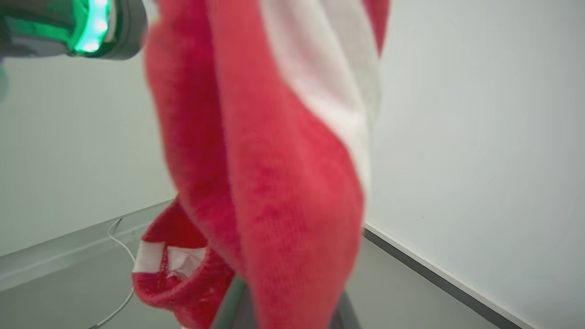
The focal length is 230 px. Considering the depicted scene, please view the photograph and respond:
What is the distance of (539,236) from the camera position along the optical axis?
391 mm

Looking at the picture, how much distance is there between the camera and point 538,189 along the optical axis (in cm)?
38.2

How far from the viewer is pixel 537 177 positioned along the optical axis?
1.243 ft

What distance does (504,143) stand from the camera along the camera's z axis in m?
0.408

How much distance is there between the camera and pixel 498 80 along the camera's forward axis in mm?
397
